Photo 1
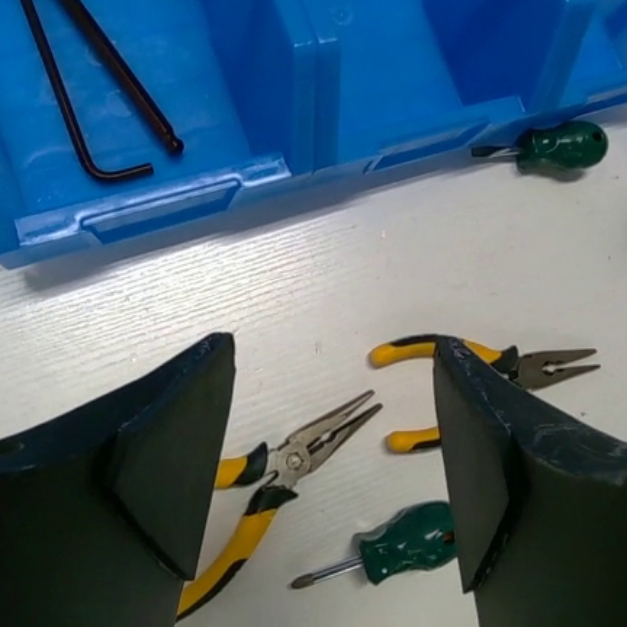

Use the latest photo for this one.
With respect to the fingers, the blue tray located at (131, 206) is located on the left.
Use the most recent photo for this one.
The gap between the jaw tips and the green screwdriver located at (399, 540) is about 7.8 in.
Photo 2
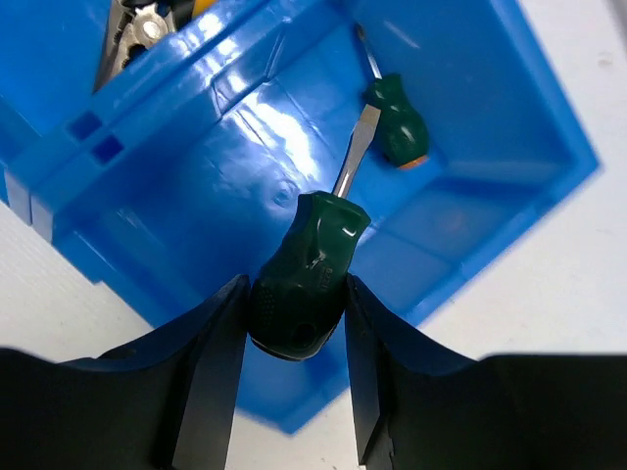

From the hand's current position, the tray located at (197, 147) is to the left.
